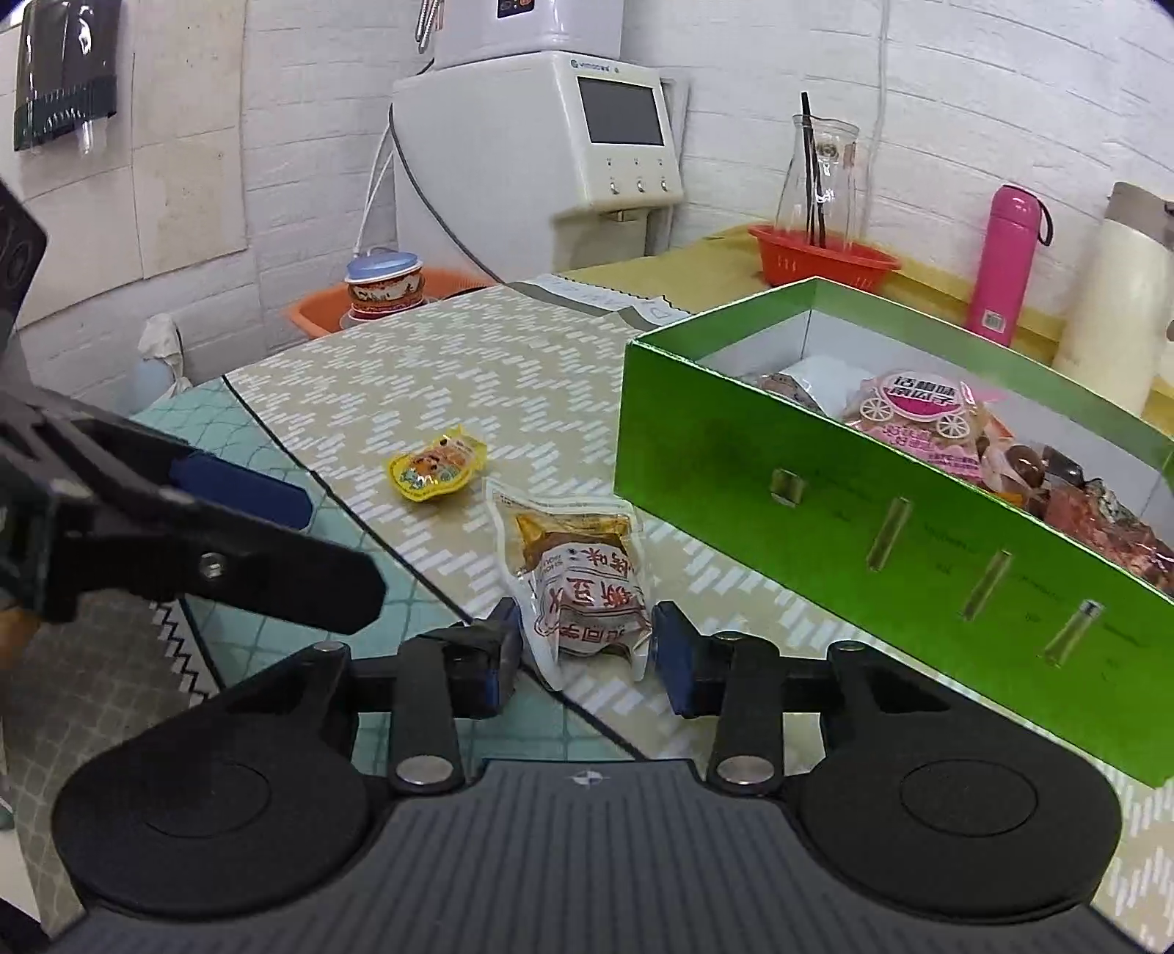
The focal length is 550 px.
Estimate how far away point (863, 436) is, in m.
0.147
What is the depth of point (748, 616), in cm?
17.9
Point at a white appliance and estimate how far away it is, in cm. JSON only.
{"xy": [544, 160], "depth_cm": 60.9}
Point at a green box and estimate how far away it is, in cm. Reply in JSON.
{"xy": [711, 448], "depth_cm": 18.9}
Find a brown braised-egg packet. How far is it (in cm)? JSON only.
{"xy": [572, 555], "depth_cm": 15.2}
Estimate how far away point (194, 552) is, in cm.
7.9
